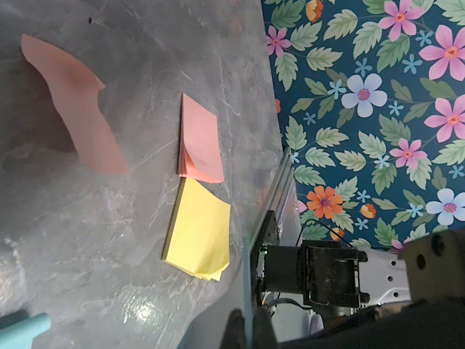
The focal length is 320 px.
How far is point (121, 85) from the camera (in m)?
0.233
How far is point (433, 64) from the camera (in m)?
0.630
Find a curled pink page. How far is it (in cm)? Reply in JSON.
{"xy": [75, 86], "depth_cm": 19.4}
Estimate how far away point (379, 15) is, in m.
0.620
